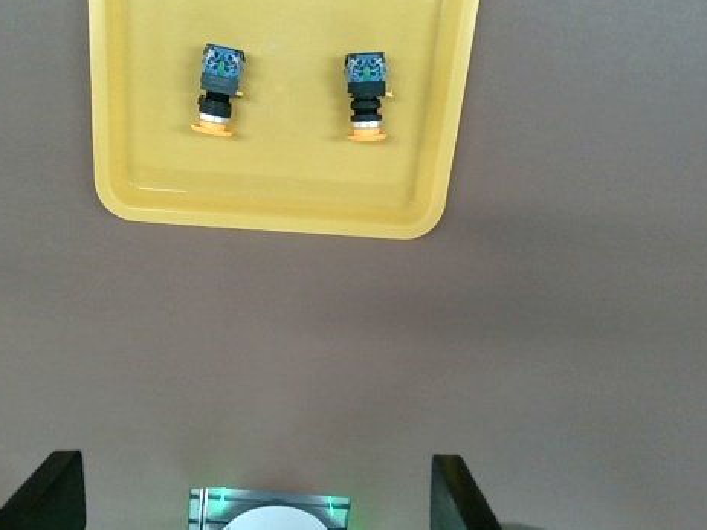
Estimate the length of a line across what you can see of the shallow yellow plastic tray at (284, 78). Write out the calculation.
Real span ≈ 33.0 cm
Opposite edges: (92, 61), (462, 95)
Span in the image = √((462 - 92)² + (95 - 61)²) = 372 px
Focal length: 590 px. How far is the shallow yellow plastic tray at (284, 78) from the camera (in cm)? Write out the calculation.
Distance = focal length · real span / span in the image = 590 · 33.0 / 372 = 52.3 cm
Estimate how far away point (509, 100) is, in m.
0.562
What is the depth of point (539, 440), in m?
0.696
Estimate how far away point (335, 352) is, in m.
0.647
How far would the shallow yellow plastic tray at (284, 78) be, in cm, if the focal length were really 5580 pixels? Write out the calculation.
Distance = focal length · real span / span in the image = 5580 · 33.0 / 372 = 495.0 cm
